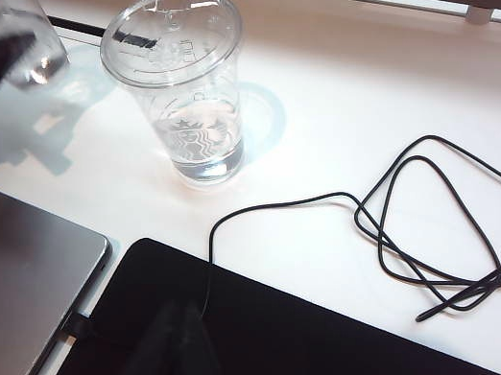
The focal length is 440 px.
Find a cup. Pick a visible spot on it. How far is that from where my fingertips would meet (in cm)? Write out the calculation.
Where the fingertips would meet: at (182, 321), depth ≈ 9.6 cm
Cup: at (170, 47), depth ≈ 28.7 cm
Forward = object depth - fingertip depth = 28.7 - 9.6 = 19.1 cm
Right of the fingertips ≈ -2.6 cm
Down from the fingertips ≈ -10.6 cm
Straight-line distance = sqrt(forward^2 + right^2 + down^2) = sqrt(19.1^2 + (-2.6)^2 + (-10.6)^2) = 22.0 cm
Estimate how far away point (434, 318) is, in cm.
29.8
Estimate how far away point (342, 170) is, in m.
0.377
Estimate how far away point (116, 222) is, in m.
0.383
